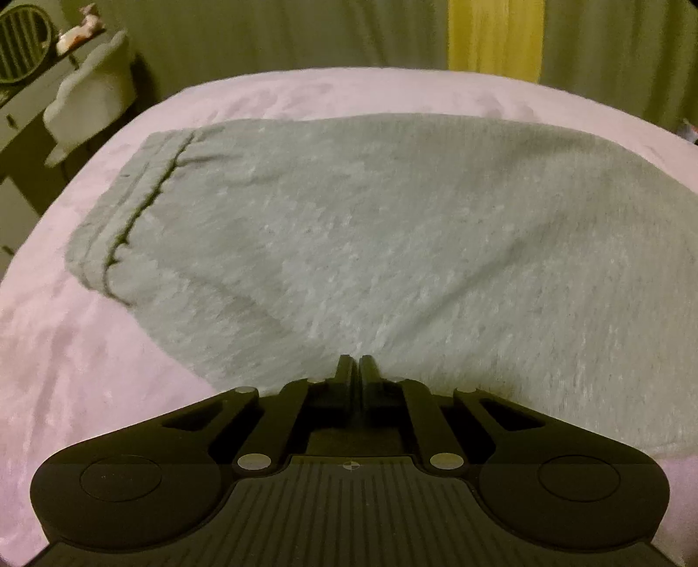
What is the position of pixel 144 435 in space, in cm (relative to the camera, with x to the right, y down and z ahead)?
(-4.8, 3.4, 6.2)

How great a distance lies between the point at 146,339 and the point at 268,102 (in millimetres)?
316

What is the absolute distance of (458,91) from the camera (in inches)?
12.97

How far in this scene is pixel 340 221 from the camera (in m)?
0.198

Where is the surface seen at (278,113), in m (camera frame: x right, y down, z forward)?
(-0.080, -0.201, 0.332)

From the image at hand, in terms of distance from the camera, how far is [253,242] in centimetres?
19.1

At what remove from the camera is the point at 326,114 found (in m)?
0.316

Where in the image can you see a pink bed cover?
[65, 371]

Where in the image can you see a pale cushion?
(87,96)

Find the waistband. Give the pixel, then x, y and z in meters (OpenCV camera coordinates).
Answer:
(127,209), at (-0.141, -0.052, 0.171)

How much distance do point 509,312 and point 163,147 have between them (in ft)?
0.854

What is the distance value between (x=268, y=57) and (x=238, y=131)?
112.5 cm

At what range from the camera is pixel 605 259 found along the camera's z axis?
0.164 metres

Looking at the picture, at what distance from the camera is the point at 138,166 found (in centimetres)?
19.6

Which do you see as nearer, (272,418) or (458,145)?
(272,418)

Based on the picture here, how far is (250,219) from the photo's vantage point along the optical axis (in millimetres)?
199

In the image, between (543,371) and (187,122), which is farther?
(187,122)

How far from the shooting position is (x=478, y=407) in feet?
0.268

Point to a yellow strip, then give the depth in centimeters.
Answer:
[493,39], 77.3 centimeters

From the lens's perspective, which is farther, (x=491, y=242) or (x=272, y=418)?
(x=491, y=242)

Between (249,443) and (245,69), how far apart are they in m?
1.407
